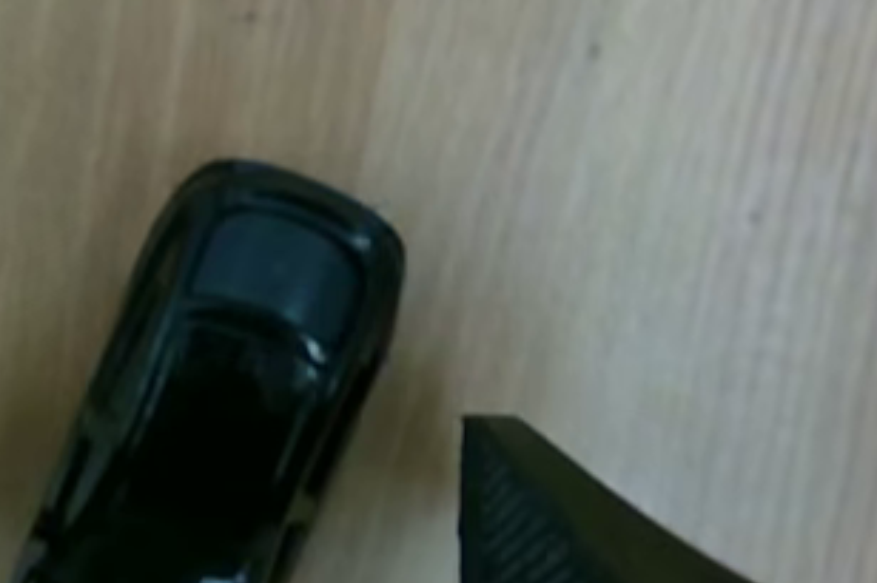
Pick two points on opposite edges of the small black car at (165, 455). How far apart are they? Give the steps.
Real size ~ 2.7 cm
Edge pixels: (77, 420), (315, 515)
Size in the image = sqrt((315 - 77)**2 + (515 - 420)**2) = 256 px
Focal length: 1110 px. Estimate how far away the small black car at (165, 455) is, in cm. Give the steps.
Depth = focal length * real size / size in the image = 1110 * 2.7 / 256 = 11.7 cm
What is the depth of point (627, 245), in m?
0.13
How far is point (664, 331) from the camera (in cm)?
13.2
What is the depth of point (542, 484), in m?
0.10
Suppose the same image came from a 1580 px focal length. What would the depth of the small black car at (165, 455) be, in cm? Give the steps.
Depth = focal length * real size / size in the image = 1580 * 2.7 / 256 = 16.7 cm
